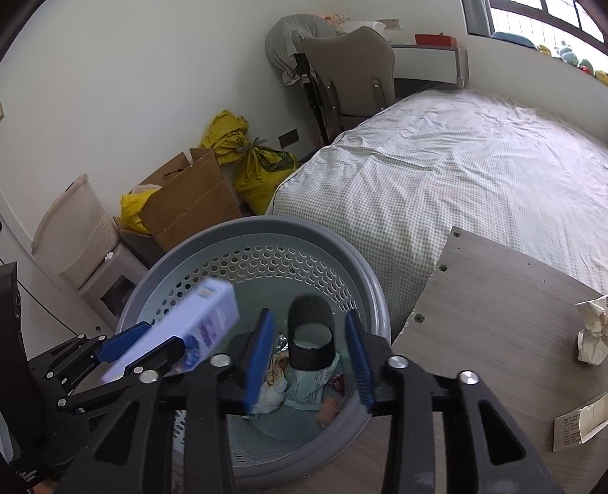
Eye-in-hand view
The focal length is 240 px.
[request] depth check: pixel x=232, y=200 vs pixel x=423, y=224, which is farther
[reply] Pixel x=232, y=200
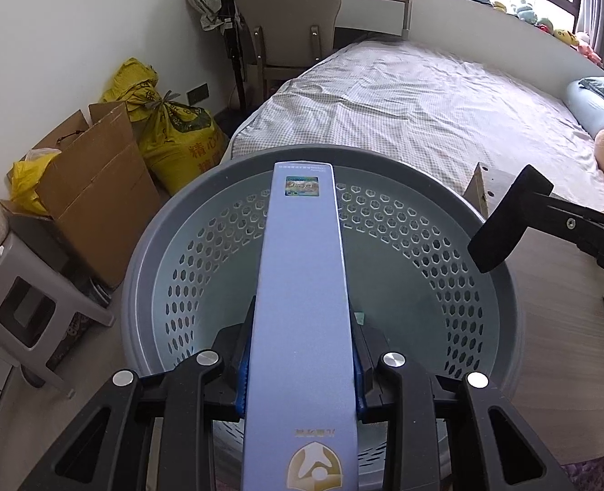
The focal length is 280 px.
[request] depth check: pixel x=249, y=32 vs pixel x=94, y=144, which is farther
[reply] Pixel x=249, y=32
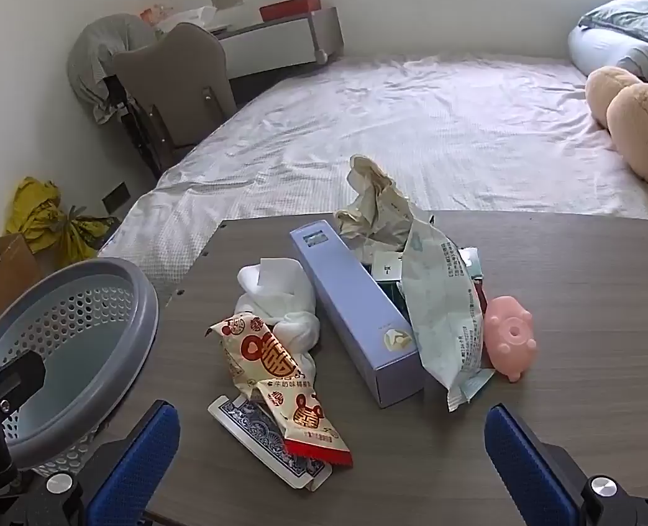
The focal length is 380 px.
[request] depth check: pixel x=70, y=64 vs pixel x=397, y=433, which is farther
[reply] Pixel x=70, y=64
